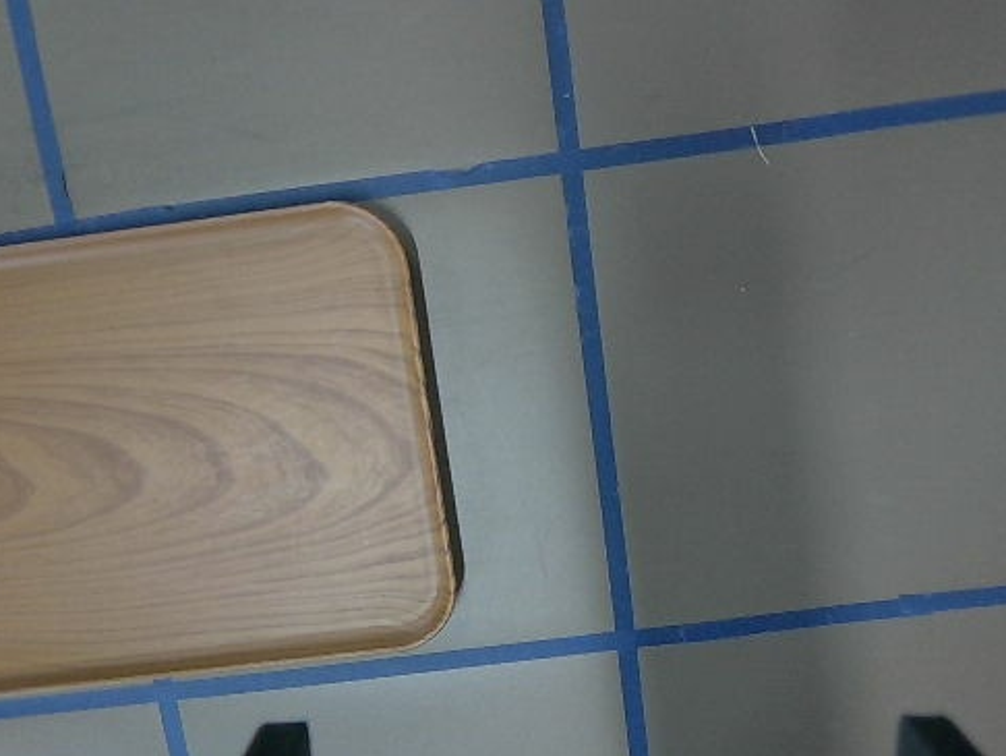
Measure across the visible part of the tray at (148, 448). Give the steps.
Physical size ≈ 22.6 cm
Edge pixels: (116, 232), (165, 673)
Apparent size = √((165 − 116)² + (673 − 232)²) = 444 px
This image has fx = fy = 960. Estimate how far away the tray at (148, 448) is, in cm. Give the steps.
Depth = focal length × physical size ÷ apparent size = 960 × 22.6 ÷ 444 = 48.9 cm
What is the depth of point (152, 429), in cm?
47.2
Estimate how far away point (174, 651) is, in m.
0.495
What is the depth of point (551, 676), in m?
0.495
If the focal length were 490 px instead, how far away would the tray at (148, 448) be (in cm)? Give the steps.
Depth = focal length × physical size ÷ apparent size = 490 × 22.6 ÷ 444 = 24.9 cm
